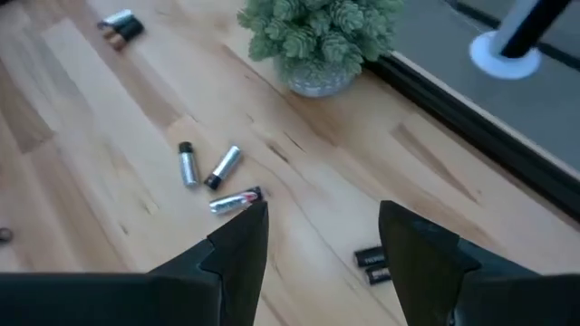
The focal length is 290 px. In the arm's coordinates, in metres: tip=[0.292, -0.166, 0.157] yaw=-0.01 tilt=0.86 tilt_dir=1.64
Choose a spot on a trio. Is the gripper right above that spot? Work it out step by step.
Trio: pixel (213, 177)
Going straight down, the gripper lands at: (323, 274)
Offset right in the image ≈ -0.102 m
Offset up in the image ≈ 0.087 m
Image right, in the arm's axes = (cos(yaw), sin(yaw)) = (cos(-0.01), sin(-0.01)) = (1.000, -0.010)
Image up, in the arm's axes = (-sin(yaw), cos(yaw)) = (0.010, 1.000)
Move = offset right × image right + offset up × image up = -0.102 × (1.000, -0.010) + 0.087 × (0.010, 1.000) = (-0.101, 0.088) m
New position = tip + move = (0.292, -0.166) + (-0.101, 0.088) = (0.191, -0.078) m
Distance to move = √((-0.101)² + 0.088²) = 0.134 m
Lined up (within 0.02 m)? 0.134 ≥ 0.02, so no
